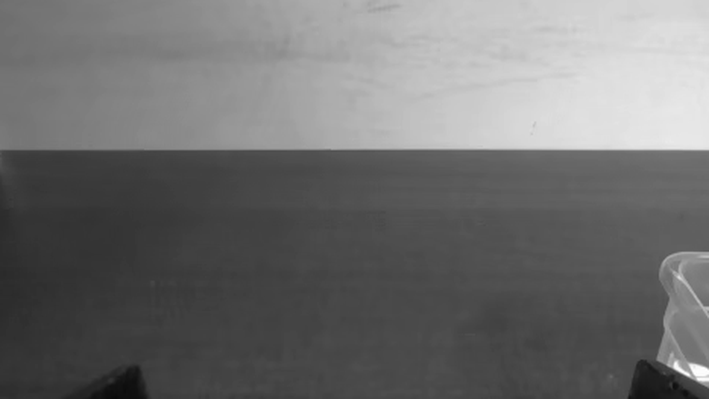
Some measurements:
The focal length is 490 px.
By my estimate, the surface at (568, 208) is 18.8 inches from the camera.
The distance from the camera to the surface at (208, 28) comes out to 23.2 inches.
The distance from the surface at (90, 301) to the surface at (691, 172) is 24.2 inches.
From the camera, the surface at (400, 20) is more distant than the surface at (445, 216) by 3.2 inches.
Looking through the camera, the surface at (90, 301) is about 15.5 inches away.
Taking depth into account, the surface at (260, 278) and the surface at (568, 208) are 12.0 inches apart.
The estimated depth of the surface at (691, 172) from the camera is 21.0 inches.
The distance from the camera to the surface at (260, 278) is 16.0 inches.
